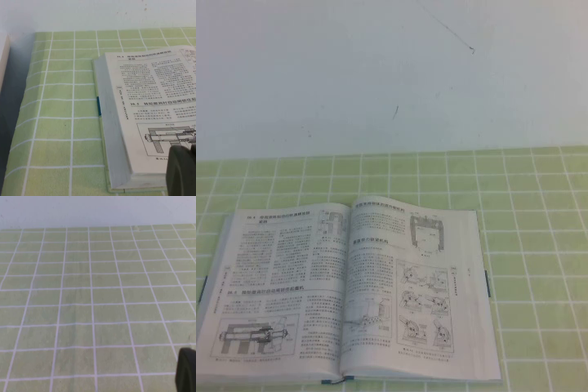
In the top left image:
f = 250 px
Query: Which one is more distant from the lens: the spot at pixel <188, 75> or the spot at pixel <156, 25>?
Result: spot at pixel <156, 25>
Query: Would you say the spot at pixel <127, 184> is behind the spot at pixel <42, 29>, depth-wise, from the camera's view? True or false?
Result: false
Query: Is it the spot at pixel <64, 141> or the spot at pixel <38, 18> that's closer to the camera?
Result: spot at pixel <64, 141>
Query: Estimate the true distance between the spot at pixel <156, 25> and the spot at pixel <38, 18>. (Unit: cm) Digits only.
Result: 28.8
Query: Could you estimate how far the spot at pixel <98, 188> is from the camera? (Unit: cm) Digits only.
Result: 25.9
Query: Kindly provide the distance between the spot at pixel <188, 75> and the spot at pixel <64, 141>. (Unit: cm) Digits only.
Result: 22.4
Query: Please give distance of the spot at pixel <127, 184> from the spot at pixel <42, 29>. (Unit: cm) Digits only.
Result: 45.8
